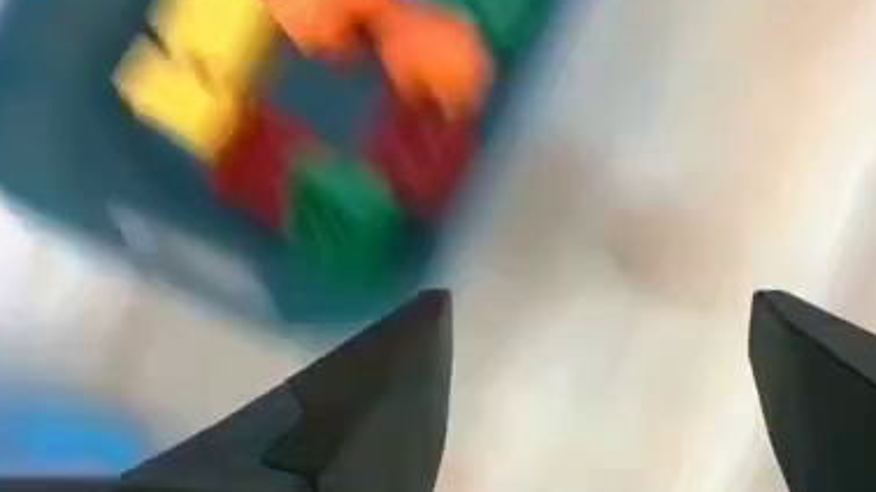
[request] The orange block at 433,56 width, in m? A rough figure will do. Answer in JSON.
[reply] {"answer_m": 0.04}
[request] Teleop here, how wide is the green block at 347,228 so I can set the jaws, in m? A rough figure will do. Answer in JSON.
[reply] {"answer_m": 0.04}
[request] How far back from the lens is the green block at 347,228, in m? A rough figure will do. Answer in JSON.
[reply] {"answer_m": 0.26}
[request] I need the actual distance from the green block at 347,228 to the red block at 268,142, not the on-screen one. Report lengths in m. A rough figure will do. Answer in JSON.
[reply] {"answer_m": 0.04}
